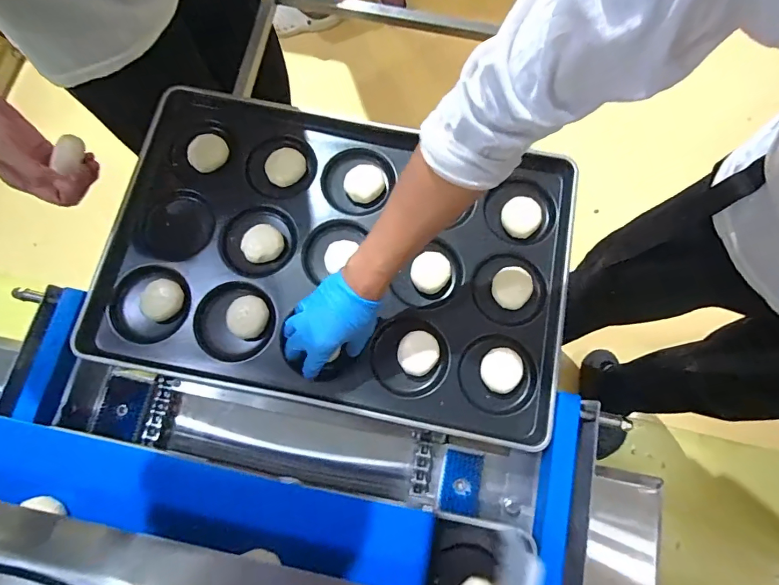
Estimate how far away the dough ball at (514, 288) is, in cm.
57.0
